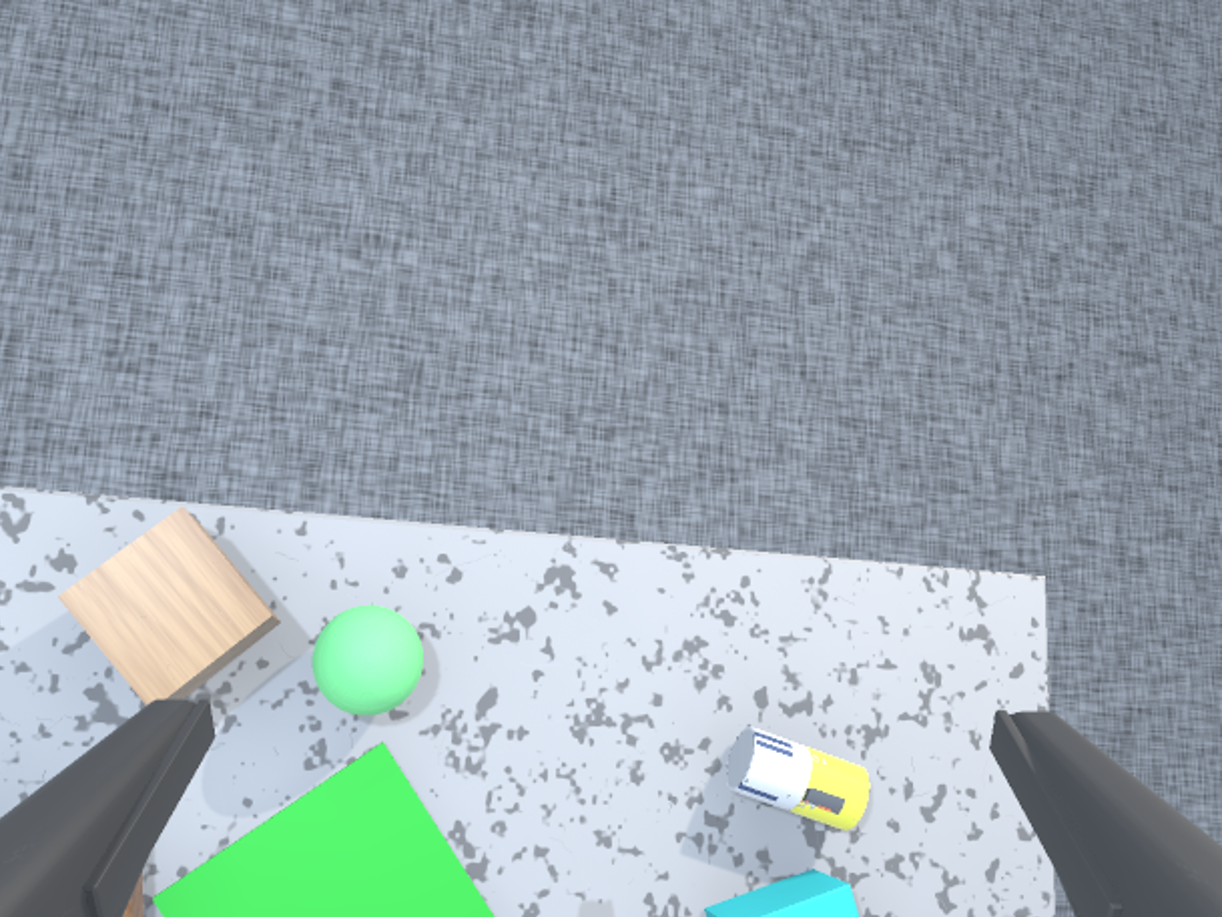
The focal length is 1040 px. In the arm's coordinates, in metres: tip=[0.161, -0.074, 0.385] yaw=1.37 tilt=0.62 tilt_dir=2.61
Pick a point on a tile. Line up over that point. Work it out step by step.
Tile: pixel (338, 883)
Going straight down, the gripper lands at: (430, 690)
Gap right in the picture ≈ -0.032 m
Gap up in the picture ≈ -0.070 m
Picture right, in the arm's axes = (cos(yaw), sin(yaw)) = (cos(1.37), sin(1.37)) = (0.199, 0.980)
Picture up, in the arm's axes = (-sin(yaw), cos(yaw)) = (-0.980, 0.199)
Move = gap right × picture right + gap up × picture up = -0.032 × (0.199, 0.980) + (-0.070) × (-0.980, 0.199) = (0.062, -0.045) m
New position = tip + move = (0.161, -0.074) + (0.062, -0.045) = (0.223, -0.119) m
Distance to move = √(0.062² + (-0.045)²) = 0.077 m
Lined up to begin with (within 0.02 m)? 0.077 ≥ 0.02, so no
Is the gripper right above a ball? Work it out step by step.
Ball: pixel (368, 661)
Going straight down, the gripper lands at: (430, 690)
Gap right in the picture ≈ -0.026 m
Gap up in the picture ≈ 0.010 m
Picture right, in the arm's axes = (cos(yaw), sin(yaw)) = (cos(1.37), sin(1.37)) = (0.199, 0.980)
Picture up, in the arm's axes = (-sin(yaw), cos(yaw)) = (-0.980, 0.199)
Move = gap right × picture right + gap up × picture up = -0.026 × (0.199, 0.980) + 0.010 × (-0.980, 0.199) = (-0.015, -0.023) m
New position = tip + move = (0.161, -0.074) + (-0.015, -0.023) = (0.146, -0.097) m
Distance to move = √((-0.015)² + (-0.023)²) = 0.027 m
Lined up (within 0.02 m)? 0.027 ≥ 0.02, so no
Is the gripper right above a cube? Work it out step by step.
Cube: pixel (169, 608)
Going straight down, the gripper lands at: (430, 690)
Gap right in the picture ≈ -0.090 m
Gap up in the picture ≈ 0.027 m
Picture right, in the arm's axes = (cos(yaw), sin(yaw)) = (cos(1.37), sin(1.37)) = (0.199, 0.980)
Picture up, in the arm's axes = (-sin(yaw), cos(yaw)) = (-0.980, 0.199)
Move = gap right × picture right + gap up × picture up = -0.090 × (0.199, 0.980) + 0.027 × (-0.980, 0.199) = (-0.044, -0.083) m
New position = tip + move = (0.161, -0.074) + (-0.044, -0.083) = (0.117, -0.157) m
Distance to move = √((-0.044)² + (-0.083)²) = 0.094 m
Lined up (within 0.02 m)? 0.094 ≥ 0.02, so no
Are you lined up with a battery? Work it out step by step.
Battery: pixel (797, 779)
Going straight down, the gripper lands at: (430, 690)
Gap right in the picture ≈ 0.139 m
Gap up in the picture ≈ -0.032 m
Picture right, in the arm's axes = (cos(yaw), sin(yaw)) = (cos(1.37), sin(1.37)) = (0.199, 0.980)
Picture up, in the arm's axes = (-sin(yaw), cos(yaw)) = (-0.980, 0.199)
Move = gap right × picture right + gap up × picture up = 0.139 × (0.199, 0.980) + (-0.032) × (-0.980, 0.199) = (0.059, 0.130) m
New position = tip + move = (0.161, -0.074) + (0.059, 0.130) = (0.220, 0.056) m
Distance to move = √(0.059² + 0.130²) = 0.143 m
Lined up (within 0.02 m)? 0.143 ≥ 0.02, so no
